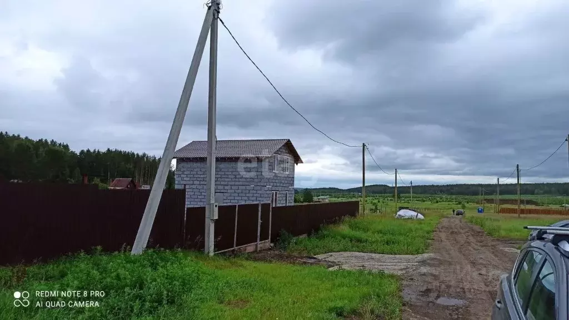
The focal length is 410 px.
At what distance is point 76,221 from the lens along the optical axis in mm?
7930

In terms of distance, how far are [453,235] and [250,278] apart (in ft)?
61.1

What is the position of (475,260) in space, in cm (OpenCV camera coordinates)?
(611, 321, 1321)

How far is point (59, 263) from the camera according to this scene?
288 inches

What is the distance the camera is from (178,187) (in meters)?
22.2

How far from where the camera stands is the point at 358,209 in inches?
1224

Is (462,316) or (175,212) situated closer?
(462,316)

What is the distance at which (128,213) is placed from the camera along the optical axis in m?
9.01

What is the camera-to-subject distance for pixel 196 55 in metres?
8.89

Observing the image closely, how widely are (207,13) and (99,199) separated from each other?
15.6ft

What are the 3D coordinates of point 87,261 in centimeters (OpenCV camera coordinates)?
(-349, 179, 734)

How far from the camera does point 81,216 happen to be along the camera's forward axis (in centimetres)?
803

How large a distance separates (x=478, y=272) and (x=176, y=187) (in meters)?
15.7

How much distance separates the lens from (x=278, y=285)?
723cm

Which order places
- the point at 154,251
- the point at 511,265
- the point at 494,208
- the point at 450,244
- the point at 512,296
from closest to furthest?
the point at 512,296 → the point at 154,251 → the point at 511,265 → the point at 450,244 → the point at 494,208

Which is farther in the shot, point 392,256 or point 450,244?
point 450,244

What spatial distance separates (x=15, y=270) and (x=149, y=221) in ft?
7.49

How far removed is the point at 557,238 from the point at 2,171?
44.3m

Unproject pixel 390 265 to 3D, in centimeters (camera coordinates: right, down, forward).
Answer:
(297, 294, 1154)

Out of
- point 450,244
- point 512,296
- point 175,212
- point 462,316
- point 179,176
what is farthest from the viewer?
point 179,176

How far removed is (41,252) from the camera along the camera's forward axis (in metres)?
7.32

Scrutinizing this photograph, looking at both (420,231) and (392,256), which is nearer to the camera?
(392,256)

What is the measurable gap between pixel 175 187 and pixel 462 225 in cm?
2252
